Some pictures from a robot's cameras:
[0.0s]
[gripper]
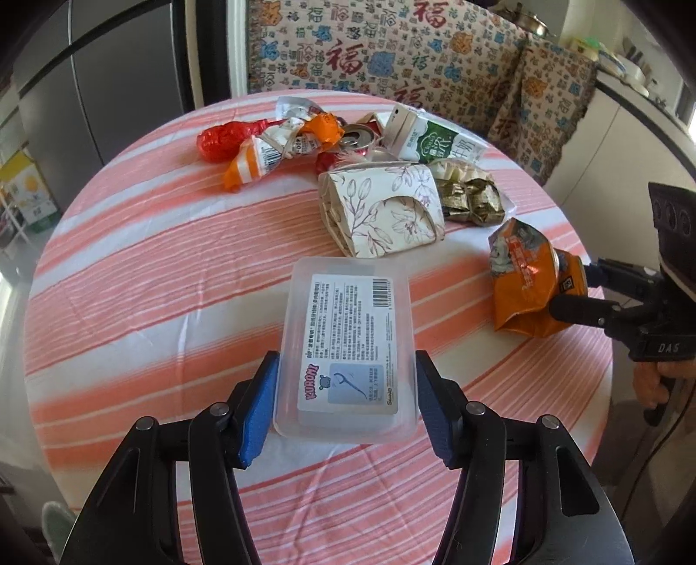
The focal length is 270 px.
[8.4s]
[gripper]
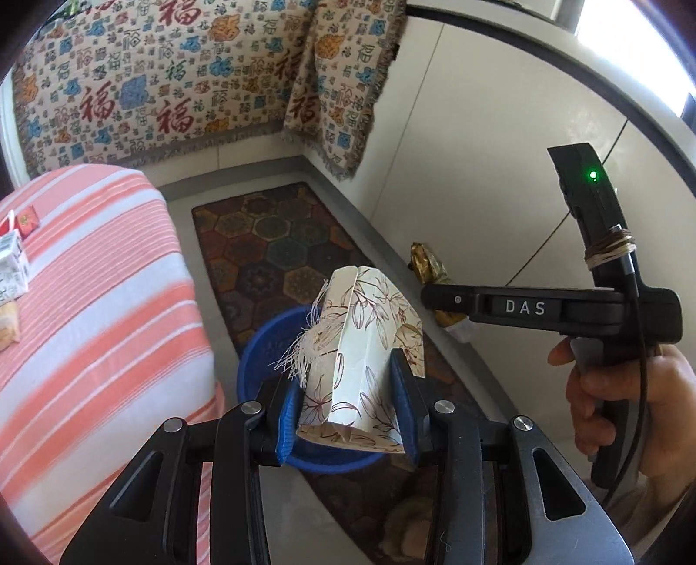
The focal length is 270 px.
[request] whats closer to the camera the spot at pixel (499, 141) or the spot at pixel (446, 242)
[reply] The spot at pixel (499, 141)
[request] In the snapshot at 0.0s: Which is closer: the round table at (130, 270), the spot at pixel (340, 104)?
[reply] The round table at (130, 270)
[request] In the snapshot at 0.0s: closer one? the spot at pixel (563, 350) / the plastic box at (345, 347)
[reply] The plastic box at (345, 347)
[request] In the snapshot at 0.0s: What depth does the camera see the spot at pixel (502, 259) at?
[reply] 5.8in
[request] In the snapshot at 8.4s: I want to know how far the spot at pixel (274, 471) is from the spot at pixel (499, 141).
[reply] 30.0in
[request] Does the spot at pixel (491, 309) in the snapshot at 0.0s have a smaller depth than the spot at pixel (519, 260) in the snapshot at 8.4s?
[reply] Yes
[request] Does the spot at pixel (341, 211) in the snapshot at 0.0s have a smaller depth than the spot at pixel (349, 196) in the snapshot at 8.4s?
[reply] Yes
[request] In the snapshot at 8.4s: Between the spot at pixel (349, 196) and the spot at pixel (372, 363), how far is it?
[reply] 30.2in
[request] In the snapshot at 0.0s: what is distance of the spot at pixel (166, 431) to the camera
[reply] 2.5in
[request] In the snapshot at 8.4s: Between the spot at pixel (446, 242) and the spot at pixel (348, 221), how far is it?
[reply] 15.1in
